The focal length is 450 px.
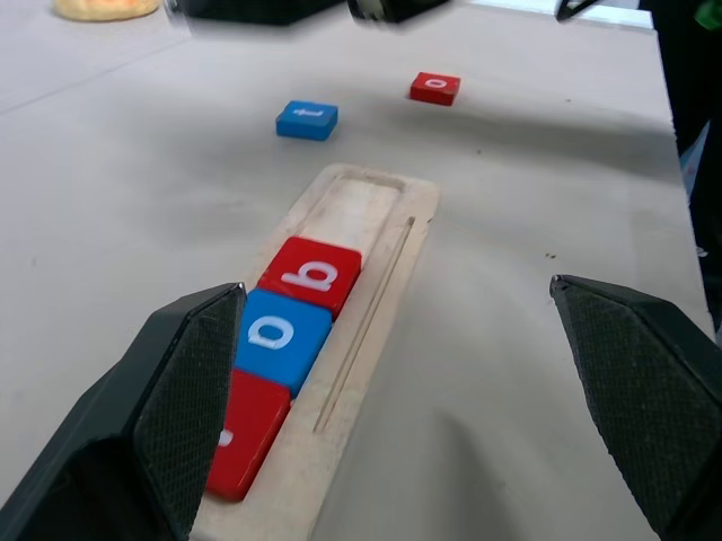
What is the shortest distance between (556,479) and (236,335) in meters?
0.094

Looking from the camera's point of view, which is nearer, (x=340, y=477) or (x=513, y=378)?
(x=340, y=477)

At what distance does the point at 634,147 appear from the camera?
0.270 metres

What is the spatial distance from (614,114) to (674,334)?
0.292 meters

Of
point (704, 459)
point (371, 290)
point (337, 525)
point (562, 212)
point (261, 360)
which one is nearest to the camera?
point (704, 459)

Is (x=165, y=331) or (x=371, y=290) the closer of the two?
(x=165, y=331)

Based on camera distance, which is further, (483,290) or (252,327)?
(483,290)

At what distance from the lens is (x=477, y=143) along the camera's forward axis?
0.263m

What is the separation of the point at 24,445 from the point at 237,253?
9.5 cm

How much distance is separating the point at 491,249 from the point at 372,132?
0.390ft

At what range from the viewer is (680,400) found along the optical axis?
63 millimetres

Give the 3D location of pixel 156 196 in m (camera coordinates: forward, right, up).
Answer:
(0.211, -0.100, 0.037)

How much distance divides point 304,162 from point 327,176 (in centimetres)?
2.4

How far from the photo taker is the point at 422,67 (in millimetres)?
355

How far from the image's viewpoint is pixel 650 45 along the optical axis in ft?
1.404

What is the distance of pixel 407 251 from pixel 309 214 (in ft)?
0.161

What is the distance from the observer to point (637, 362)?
72mm

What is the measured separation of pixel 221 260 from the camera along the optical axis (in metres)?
0.182

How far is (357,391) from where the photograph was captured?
13.5cm

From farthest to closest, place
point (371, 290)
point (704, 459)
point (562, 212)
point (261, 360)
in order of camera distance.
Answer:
point (562, 212)
point (371, 290)
point (261, 360)
point (704, 459)

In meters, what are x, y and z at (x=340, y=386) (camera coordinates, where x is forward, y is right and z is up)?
(0.136, -0.007, -0.035)

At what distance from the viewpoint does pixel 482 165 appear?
0.805 feet

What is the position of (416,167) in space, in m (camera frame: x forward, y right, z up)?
(0.242, 0.028, 0.058)
